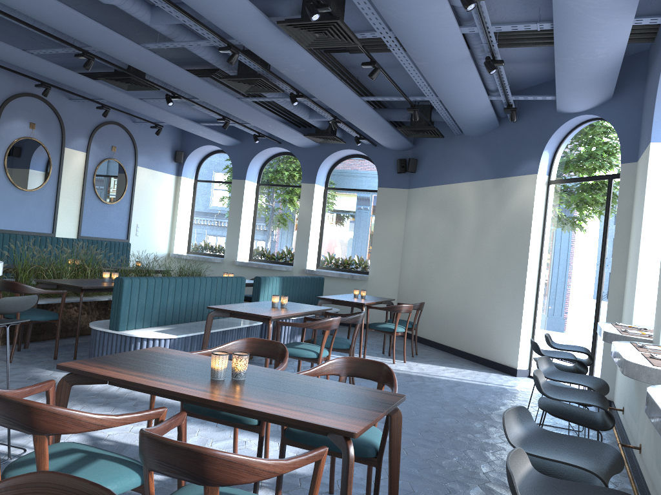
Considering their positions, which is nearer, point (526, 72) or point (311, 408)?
point (311, 408)

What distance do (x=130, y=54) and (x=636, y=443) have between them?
20.6ft

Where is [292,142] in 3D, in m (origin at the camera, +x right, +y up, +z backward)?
(-0.72, 2.00, -10.86)

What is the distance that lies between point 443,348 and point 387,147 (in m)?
3.81

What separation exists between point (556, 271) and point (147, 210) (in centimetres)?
806

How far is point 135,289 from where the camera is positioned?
541 centimetres

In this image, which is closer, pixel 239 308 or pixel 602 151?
pixel 239 308

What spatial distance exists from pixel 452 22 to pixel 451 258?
4782mm

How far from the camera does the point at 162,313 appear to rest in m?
5.82

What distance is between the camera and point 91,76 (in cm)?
917

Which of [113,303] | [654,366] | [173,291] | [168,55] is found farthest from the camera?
[168,55]

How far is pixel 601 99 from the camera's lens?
646 cm

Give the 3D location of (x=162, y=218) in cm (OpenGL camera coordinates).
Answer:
(-358, 61, -1222)

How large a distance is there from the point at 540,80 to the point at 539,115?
1.44 feet

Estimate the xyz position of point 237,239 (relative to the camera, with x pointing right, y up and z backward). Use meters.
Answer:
(-1.94, 0.17, -11.90)

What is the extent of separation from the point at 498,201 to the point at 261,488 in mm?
6010

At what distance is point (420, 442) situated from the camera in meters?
4.38

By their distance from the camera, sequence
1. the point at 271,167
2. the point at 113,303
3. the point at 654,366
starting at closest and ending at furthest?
the point at 654,366 < the point at 113,303 < the point at 271,167

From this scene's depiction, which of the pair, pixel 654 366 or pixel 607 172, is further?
pixel 607 172

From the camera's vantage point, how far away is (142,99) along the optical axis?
9103 millimetres

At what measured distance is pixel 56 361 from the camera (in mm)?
5742

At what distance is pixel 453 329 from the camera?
29.1 ft

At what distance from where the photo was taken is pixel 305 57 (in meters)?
6.14
